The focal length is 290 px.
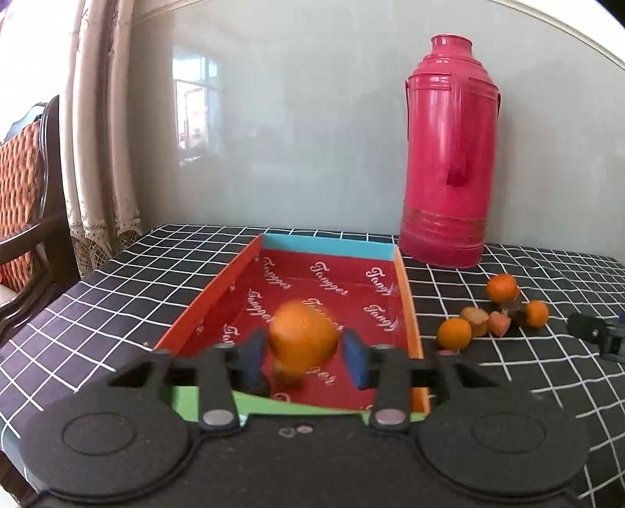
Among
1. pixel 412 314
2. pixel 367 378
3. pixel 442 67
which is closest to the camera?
pixel 367 378

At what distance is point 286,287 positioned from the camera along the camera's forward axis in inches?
13.53

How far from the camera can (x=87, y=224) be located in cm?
47.4

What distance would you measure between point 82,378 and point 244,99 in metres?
0.53

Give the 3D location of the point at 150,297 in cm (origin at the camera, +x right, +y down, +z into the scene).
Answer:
(-19.0, 4.0, 32.0)

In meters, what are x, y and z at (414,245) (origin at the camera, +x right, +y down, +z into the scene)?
(0.164, -0.029, 0.423)

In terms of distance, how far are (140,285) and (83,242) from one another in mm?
315

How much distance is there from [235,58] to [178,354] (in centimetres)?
54.7

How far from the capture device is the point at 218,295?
0.829 ft

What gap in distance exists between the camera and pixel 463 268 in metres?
0.39

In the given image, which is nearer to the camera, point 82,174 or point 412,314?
point 412,314

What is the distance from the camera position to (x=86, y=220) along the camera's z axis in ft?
1.54

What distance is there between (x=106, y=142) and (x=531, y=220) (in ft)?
2.96

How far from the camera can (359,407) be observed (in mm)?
192

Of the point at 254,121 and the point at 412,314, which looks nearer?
the point at 412,314

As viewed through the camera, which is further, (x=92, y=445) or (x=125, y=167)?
(x=125, y=167)

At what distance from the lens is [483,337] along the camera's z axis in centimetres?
25.3

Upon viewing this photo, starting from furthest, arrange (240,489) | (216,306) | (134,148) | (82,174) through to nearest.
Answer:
(134,148) > (82,174) > (216,306) > (240,489)

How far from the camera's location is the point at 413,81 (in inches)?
13.40

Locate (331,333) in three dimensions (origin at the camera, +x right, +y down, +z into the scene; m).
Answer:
(0.012, 0.034, 0.142)

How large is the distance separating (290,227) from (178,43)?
0.49 m

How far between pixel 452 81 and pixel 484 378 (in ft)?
1.14

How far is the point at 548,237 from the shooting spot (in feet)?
1.55
